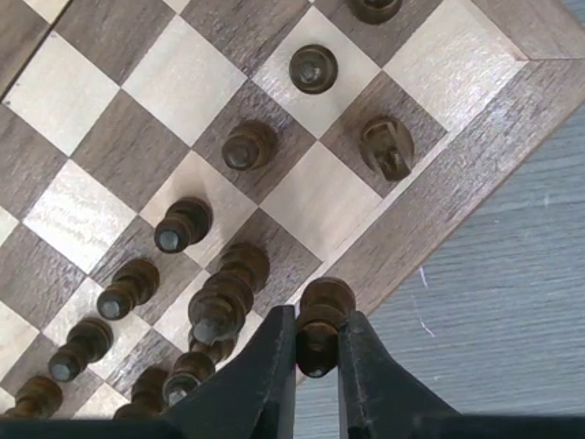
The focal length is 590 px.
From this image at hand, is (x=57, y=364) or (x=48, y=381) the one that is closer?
(x=57, y=364)

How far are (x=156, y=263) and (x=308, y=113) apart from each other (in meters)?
0.076

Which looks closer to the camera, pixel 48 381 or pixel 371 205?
pixel 371 205

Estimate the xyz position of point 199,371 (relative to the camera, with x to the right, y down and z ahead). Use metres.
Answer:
(-0.028, 0.047, 0.181)

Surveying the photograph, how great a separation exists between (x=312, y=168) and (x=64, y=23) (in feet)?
0.303

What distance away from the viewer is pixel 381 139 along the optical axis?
16.1 centimetres

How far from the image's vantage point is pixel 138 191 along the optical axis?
0.680 feet

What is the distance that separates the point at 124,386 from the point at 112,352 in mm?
15

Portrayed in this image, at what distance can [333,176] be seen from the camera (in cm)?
20.0

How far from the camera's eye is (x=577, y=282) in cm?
22.4

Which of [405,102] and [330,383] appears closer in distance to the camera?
[405,102]

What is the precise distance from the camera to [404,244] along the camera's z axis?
0.203m

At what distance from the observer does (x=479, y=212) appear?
0.222 m

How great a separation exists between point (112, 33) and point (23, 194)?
0.211ft

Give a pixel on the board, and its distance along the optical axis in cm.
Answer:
[554,63], 18.5 cm

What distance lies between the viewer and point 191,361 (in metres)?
0.182

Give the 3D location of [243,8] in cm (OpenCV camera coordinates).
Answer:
(-1.5, -6.6, 19.1)

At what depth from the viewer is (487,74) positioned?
187 mm
